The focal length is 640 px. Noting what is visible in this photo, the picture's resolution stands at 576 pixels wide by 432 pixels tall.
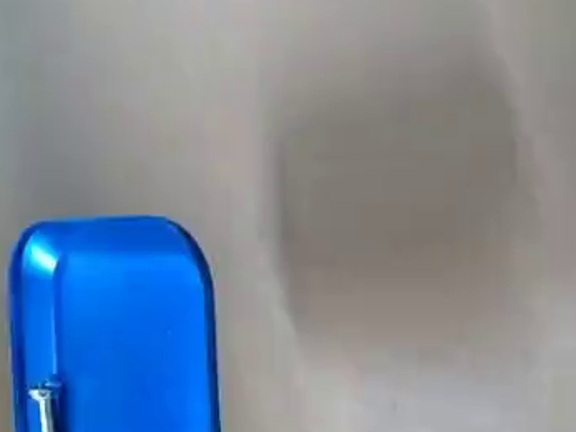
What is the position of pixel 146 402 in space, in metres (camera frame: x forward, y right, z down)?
(0.172, -0.038, 0.051)

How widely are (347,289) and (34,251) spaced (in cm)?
12.0

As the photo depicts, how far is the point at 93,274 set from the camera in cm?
17.4

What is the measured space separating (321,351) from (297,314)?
0.057 feet

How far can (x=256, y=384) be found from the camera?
276 millimetres

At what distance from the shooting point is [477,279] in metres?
0.223

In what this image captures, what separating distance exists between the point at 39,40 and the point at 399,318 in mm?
230

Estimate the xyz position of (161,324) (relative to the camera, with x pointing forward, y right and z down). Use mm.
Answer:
(170, -34, 29)

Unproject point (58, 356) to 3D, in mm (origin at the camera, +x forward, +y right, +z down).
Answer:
(178, -65, 40)

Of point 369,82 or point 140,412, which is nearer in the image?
point 140,412

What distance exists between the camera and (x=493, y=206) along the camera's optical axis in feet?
0.716

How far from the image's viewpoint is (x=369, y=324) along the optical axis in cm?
24.6

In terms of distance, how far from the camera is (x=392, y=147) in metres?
0.235

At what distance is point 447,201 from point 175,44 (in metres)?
0.138

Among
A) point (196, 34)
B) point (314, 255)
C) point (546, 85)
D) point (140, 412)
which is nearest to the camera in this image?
point (140, 412)

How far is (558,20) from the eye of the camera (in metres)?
0.204

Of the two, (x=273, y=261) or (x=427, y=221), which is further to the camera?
(x=273, y=261)

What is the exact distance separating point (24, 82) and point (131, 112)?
81 millimetres

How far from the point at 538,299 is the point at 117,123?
7.91 inches

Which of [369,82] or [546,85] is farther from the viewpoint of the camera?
[369,82]

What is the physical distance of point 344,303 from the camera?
250 mm

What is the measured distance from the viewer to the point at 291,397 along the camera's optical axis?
267mm

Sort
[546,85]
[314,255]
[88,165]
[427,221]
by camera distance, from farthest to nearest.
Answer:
1. [88,165]
2. [314,255]
3. [427,221]
4. [546,85]
